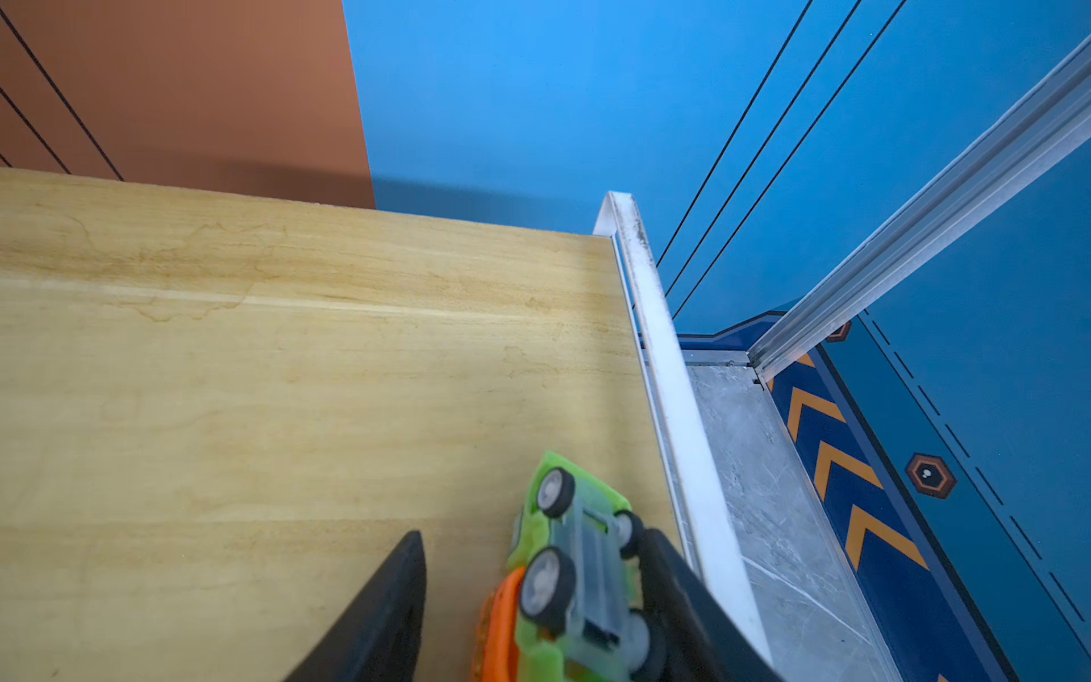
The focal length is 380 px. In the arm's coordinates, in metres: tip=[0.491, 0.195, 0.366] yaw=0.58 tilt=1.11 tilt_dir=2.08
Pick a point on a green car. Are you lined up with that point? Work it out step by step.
Green car: pixel (575, 568)
Spot straight below the gripper: (527, 548)
Offset right in the image ≈ 0.006 m
Offset up in the image ≈ -0.006 m
Image right, in the arm's axes = (cos(yaw), sin(yaw)) = (cos(0.58), sin(0.58)) = (0.836, 0.548)
Image up, in the arm's axes = (-sin(yaw), cos(yaw)) = (-0.548, 0.836)
Move = offset right × image right + offset up × image up = 0.006 × (0.836, 0.548) + (-0.006) × (-0.548, 0.836) = (0.008, -0.002) m
New position = tip + move = (0.491, 0.195) + (0.008, -0.002) = (0.499, 0.193) m
Distance to move = √(0.008² + (-0.002)²) = 0.008 m
Lined up (within 0.02 m)? 0.008 < 0.02, so yes
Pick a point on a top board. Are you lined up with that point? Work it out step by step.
Top board: pixel (295, 383)
Spot straight below the gripper: (527, 548)
Offset right in the image ≈ -0.075 m
Offset up in the image ≈ 0.047 m
Image right, in the arm's axes = (cos(yaw), sin(yaw)) = (cos(0.58), sin(0.58)) = (0.836, 0.548)
Image up, in the arm's axes = (-sin(yaw), cos(yaw)) = (-0.548, 0.836)
Move = offset right × image right + offset up × image up = -0.075 × (0.836, 0.548) + 0.047 × (-0.548, 0.836) = (-0.088, -0.002) m
New position = tip + move = (0.491, 0.195) + (-0.088, -0.002) = (0.403, 0.193) m
Distance to move = √((-0.088)² + (-0.002)²) = 0.088 m
Lined up (within 0.02 m)? 0.088 ≥ 0.02, so no
